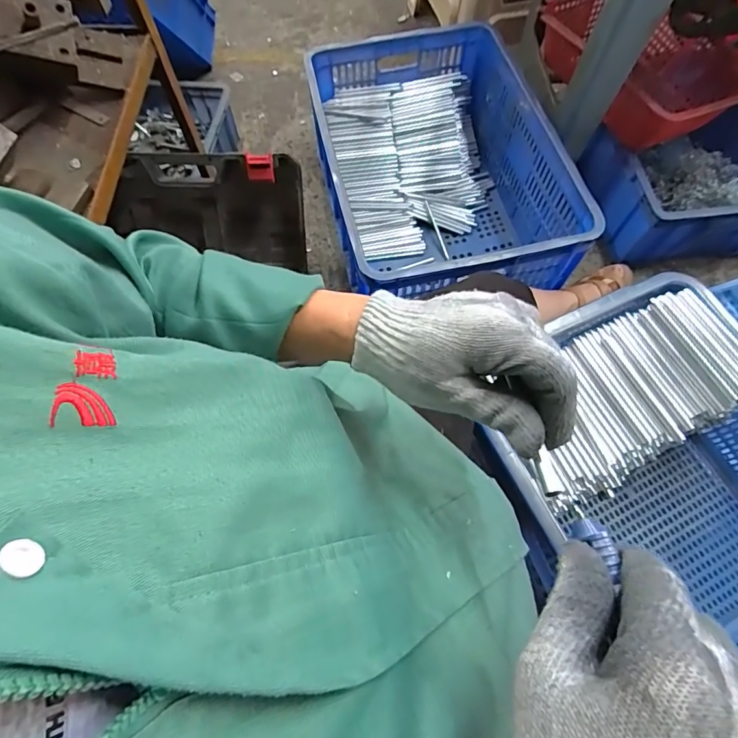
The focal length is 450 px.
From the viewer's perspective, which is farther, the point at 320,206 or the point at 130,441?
the point at 320,206

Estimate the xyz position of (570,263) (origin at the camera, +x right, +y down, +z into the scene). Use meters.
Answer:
(0.361, -0.190, 0.809)

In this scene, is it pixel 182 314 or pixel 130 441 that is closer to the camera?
pixel 130 441

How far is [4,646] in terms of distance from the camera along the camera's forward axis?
0.336ft

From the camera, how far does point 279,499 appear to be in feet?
0.66

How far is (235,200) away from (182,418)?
2.487 ft

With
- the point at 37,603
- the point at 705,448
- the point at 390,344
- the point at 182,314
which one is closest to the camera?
the point at 37,603

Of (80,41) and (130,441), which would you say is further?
(80,41)

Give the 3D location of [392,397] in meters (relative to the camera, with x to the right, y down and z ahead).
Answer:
(0.020, 0.024, 0.388)

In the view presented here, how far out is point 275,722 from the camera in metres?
0.15

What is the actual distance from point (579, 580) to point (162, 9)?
54.40 inches

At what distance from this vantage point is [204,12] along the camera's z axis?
119.9 centimetres

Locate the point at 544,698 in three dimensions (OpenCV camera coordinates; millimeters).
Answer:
(62, 117, 161)

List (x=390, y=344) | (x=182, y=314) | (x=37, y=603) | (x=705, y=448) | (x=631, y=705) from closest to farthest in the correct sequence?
(x=37, y=603) < (x=631, y=705) < (x=390, y=344) < (x=182, y=314) < (x=705, y=448)

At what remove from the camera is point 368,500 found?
0.852 feet

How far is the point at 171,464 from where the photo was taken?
17.9 centimetres

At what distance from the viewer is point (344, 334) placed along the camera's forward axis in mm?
270

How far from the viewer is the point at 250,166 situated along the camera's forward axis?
2.513ft

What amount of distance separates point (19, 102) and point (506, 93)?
928mm

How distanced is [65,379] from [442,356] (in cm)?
17.1

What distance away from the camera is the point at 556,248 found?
2.421 feet

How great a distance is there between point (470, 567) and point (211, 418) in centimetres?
19.2

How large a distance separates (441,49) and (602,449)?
975 millimetres
